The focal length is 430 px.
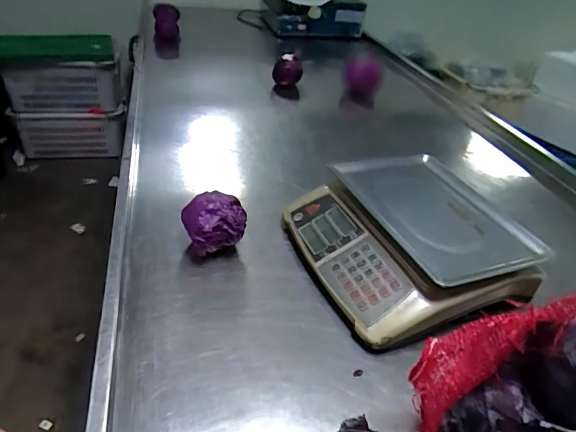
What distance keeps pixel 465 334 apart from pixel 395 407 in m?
0.196

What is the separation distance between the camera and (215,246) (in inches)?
28.45

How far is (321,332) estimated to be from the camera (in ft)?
2.138

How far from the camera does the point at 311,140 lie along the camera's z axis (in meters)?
1.160

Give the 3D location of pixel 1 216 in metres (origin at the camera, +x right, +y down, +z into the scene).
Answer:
(-1.147, 0.001, 1.650)

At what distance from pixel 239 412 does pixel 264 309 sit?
17.1cm

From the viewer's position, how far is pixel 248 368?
57.3cm

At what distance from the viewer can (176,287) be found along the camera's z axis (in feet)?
2.215

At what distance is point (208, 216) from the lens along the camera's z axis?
698mm

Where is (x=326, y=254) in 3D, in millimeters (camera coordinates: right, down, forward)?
(66, 66, 738)

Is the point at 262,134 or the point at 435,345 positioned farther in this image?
the point at 262,134

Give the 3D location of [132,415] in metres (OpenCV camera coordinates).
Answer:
(-0.187, 0.239, 0.503)

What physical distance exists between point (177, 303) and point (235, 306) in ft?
0.292

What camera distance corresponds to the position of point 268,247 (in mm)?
771

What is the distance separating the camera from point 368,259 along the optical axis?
2.304ft

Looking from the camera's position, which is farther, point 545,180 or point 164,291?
point 545,180

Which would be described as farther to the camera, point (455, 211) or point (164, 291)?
point (455, 211)

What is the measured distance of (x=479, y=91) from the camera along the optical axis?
7.860 ft

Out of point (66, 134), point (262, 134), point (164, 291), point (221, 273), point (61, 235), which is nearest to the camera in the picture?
point (164, 291)

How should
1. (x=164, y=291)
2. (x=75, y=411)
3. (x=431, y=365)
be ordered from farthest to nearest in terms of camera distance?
(x=75, y=411) > (x=164, y=291) > (x=431, y=365)

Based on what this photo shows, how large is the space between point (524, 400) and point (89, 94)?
1911mm

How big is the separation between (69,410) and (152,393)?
0.943m

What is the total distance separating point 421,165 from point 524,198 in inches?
17.78
